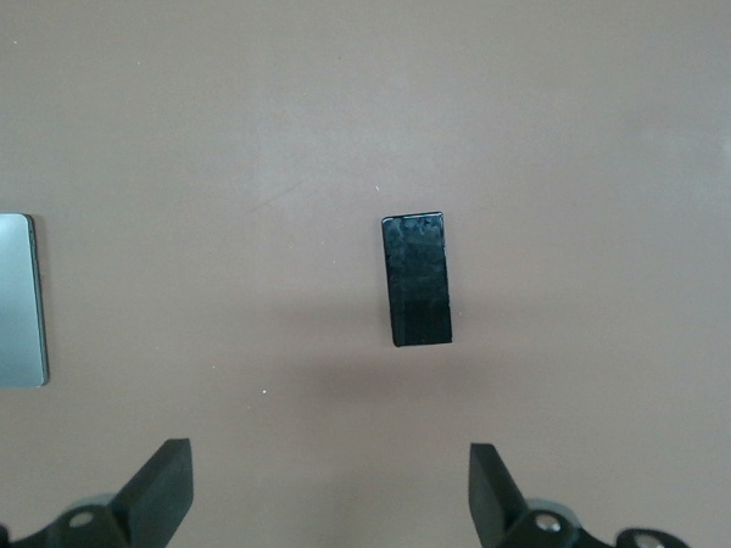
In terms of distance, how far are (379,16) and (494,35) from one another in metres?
0.130

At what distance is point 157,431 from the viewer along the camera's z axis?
1.921 ft

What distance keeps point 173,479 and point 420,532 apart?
55.3 cm

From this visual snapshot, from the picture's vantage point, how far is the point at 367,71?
536 millimetres

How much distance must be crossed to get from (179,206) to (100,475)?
0.359 metres

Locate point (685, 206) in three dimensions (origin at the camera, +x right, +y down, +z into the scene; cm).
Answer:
(37.8, -8.0, 55.3)

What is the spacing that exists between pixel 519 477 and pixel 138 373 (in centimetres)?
49.4

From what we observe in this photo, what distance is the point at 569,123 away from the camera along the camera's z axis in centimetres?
54.2

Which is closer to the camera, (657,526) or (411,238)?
(411,238)

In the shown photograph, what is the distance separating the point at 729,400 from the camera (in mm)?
578

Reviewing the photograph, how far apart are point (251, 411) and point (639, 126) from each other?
0.572m

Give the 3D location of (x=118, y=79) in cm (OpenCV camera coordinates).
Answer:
(-28.2, -22.2, 53.7)

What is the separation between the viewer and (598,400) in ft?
1.897

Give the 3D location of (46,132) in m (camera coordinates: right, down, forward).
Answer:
(-0.369, -0.164, 0.544)

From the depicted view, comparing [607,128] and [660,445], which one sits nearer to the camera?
[607,128]

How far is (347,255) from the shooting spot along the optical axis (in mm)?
563

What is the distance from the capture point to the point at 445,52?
53.3cm

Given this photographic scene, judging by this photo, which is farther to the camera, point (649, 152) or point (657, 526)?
point (657, 526)

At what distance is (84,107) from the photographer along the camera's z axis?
1.775ft

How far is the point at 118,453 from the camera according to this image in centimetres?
58.9

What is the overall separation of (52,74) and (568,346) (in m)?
0.683
